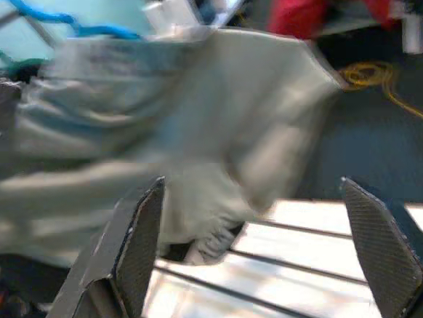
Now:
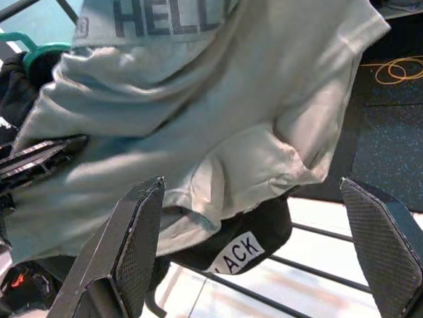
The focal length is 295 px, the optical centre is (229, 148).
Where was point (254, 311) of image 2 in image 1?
[236, 312]
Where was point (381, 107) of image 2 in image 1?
[344, 110]
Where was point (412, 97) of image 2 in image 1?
[371, 100]
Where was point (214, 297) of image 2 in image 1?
[197, 302]
